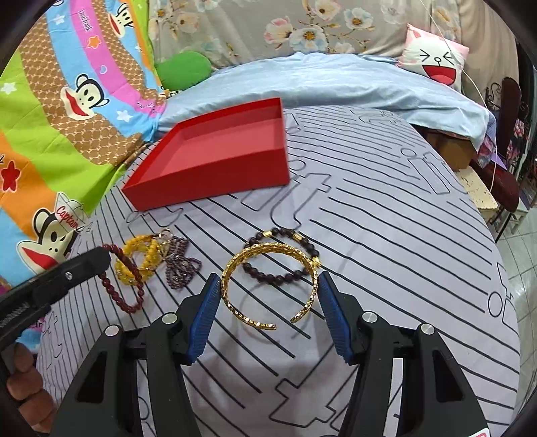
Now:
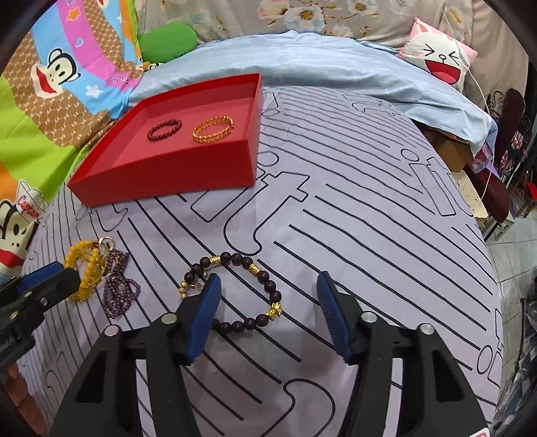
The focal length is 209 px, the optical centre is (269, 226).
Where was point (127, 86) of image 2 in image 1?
[154, 112]
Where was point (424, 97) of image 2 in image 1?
[423, 102]
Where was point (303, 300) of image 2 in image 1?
[335, 256]
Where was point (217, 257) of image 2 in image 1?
[268, 232]
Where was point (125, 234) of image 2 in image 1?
[183, 226]
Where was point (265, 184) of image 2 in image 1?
[297, 182]
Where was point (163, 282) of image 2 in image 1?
[223, 256]
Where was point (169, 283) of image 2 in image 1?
[229, 257]
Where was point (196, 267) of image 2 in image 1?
[253, 239]
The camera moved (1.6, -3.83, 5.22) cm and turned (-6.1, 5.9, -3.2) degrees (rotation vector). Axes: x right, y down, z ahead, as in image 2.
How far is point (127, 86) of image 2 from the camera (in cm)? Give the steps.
Same point in image 1: (154, 112)
Lens distortion: too large to triangulate
Depth by eye ~ 43.7 cm
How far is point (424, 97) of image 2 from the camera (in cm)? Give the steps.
Same point in image 1: (423, 102)
Lens distortion: too large to triangulate
Depth by eye ~ 34.2 cm
